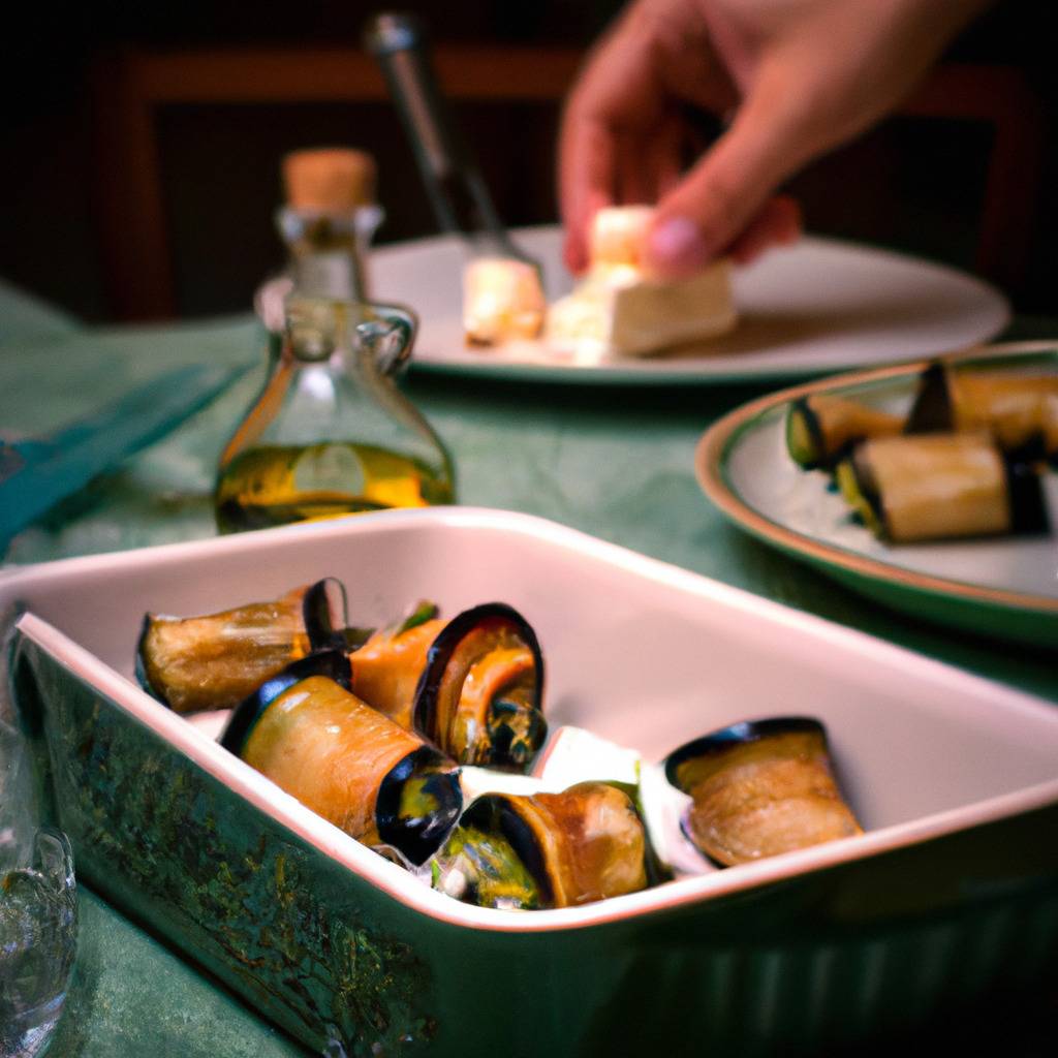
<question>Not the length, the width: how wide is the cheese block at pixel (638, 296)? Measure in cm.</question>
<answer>6.9</answer>
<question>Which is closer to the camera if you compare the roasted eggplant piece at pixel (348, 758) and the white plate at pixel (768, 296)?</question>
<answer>roasted eggplant piece</answer>
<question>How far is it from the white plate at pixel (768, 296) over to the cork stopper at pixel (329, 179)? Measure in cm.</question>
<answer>20.3</answer>
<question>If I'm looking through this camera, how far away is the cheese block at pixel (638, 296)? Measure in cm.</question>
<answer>66.7</answer>
